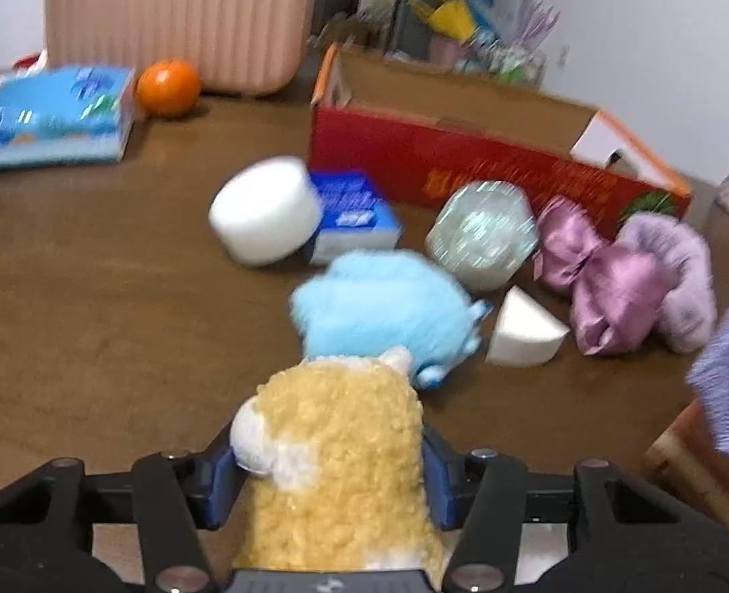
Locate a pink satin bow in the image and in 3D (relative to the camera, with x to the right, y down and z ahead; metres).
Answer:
(592,275), at (0.140, -0.013, 0.287)

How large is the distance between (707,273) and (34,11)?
3.176m

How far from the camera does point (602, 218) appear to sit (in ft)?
1.255

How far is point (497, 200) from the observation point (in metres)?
0.283

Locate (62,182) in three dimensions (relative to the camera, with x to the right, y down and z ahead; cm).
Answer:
(-23.1, -9.0, 33.3)

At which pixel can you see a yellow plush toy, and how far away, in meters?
(335, 451), 0.116 meters

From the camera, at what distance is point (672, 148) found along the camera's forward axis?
1.092 meters

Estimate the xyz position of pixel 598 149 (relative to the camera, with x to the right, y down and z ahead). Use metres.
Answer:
(0.272, -0.169, 0.523)

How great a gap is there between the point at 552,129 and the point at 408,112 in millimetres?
177

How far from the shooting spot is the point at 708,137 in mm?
950

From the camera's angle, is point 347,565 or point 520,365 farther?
point 520,365

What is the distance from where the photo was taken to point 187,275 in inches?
10.83

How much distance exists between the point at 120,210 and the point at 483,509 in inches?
12.38

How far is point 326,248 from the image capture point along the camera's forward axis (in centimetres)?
29.6

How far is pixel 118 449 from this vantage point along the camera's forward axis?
18.2 cm

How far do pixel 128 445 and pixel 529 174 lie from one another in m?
0.320

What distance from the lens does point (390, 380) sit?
138mm

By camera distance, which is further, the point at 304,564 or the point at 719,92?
the point at 719,92

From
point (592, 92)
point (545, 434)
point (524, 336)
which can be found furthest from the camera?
point (592, 92)
